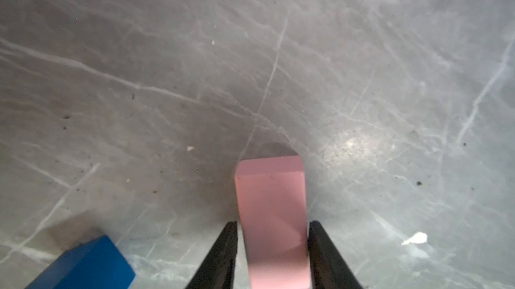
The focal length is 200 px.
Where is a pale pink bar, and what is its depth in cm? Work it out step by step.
Location: (269, 180)
Edge pixels: (242, 227), (306, 222)
Apparent span = √((306 − 242)² + (227 − 222)²) = 64 px
Real span ≈ 2.8 cm
Distance = focal length × real span / apparent span = 200 × 2.8 / 64 = 8.8 cm
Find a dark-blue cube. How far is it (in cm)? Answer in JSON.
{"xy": [91, 274], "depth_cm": 9.5}
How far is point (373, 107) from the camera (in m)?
0.09
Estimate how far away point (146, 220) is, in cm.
10.6
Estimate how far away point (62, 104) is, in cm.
9.0
